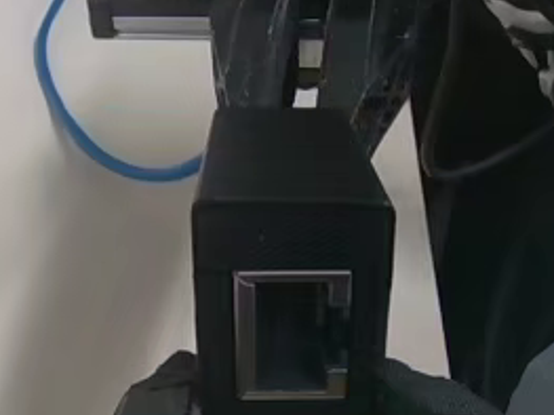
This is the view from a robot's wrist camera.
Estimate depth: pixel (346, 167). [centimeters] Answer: Looks like 9.8 cm.
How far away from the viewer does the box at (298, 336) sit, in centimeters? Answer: It's 8.6 cm away.
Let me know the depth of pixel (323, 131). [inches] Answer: Looks like 4.5 in.
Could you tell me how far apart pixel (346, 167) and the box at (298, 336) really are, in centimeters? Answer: Roughly 2.2 cm.
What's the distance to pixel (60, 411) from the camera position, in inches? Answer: 8.0 in or so.
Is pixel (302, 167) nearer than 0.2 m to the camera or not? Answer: yes
